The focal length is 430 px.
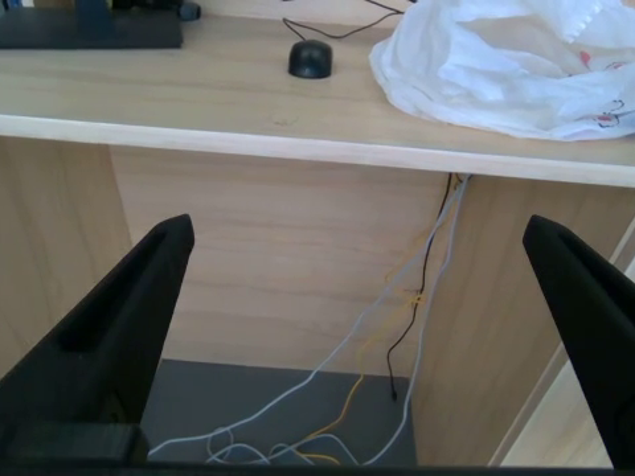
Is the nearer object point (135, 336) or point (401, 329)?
point (135, 336)

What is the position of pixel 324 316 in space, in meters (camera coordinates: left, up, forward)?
(-0.014, -0.209, 1.138)

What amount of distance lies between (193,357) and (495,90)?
1184 millimetres

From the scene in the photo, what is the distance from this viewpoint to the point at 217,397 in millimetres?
1183

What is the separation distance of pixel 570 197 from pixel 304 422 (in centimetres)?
90.0

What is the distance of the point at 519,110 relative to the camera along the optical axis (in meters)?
0.35

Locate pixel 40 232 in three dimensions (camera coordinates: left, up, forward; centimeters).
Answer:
(46.4, 0.9, 72.7)

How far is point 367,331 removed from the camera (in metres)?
1.14

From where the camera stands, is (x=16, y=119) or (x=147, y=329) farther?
(x=16, y=119)

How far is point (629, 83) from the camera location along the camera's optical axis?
0.40 metres

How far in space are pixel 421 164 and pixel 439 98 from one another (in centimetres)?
5.9

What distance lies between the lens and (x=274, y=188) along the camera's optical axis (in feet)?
3.02

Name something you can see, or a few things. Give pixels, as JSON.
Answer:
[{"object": "bag", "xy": [529, 66]}]

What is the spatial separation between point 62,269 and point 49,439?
843 mm

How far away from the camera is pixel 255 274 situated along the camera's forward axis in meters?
1.07

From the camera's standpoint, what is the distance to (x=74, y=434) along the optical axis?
63mm

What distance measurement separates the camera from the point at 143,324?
9.2 centimetres

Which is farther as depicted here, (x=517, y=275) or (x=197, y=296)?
(x=197, y=296)
